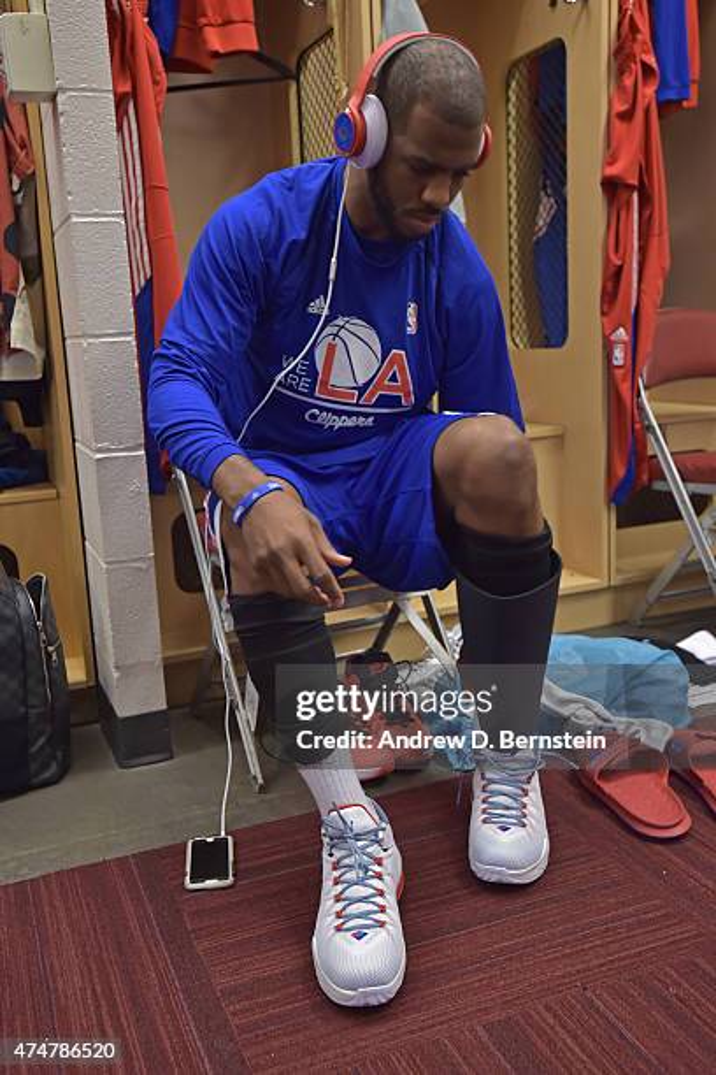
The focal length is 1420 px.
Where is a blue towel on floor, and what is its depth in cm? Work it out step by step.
Location: (622, 677)
Edges: (550, 650), (687, 699)
Apparent size = √((687 − 550)² + (699 − 650)²) = 145 px
True size ≈ 25.4 cm
Distance = focal length × true size / apparent size = 1420 × 25.4 / 145 = 248.7 cm
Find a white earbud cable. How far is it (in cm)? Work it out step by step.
Location: (241, 434)
Edges: (225, 835), (346, 165)
Apparent size = √((346 − 225)² + (835 − 165)²) = 681 px
True size ≈ 94.8 cm
Distance = focal length × true size / apparent size = 1420 × 94.8 / 681 = 197.7 cm
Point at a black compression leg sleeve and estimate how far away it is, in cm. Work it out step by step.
Location: (286, 670)
Edges: (271, 594), (307, 764)
Apparent size = √((307 − 271)² + (764 − 594)²) = 174 px
True size ≈ 23.3 cm
Distance = focal length × true size / apparent size = 1420 × 23.3 / 174 = 190.1 cm
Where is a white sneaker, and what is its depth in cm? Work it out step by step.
Location: (358, 909)
Edges: (358, 805), (360, 1005)
Apparent size = √((360 − 358)² + (1005 − 805)²) = 200 px
True size ≈ 25.6 cm
Distance = focal length × true size / apparent size = 1420 × 25.6 / 200 = 181.8 cm
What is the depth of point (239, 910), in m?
1.96
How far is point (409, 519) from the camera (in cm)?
194.8
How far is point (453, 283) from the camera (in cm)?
206.7
